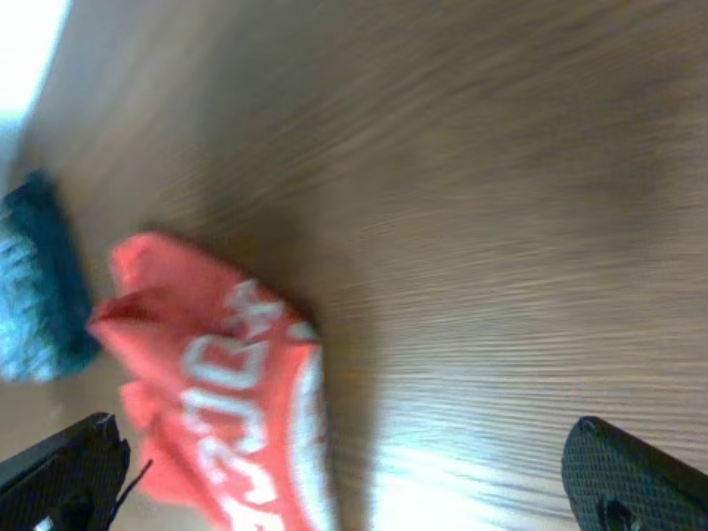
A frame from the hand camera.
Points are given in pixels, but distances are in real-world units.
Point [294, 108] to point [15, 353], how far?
580 mm

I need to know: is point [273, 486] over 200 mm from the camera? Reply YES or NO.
YES

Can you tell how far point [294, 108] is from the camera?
237 mm

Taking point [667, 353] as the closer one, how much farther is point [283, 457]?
108 mm

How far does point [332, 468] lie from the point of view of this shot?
285 mm

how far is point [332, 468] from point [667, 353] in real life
201 mm

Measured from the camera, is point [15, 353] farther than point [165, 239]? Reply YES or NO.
YES

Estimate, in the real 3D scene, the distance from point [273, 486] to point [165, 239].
203 mm

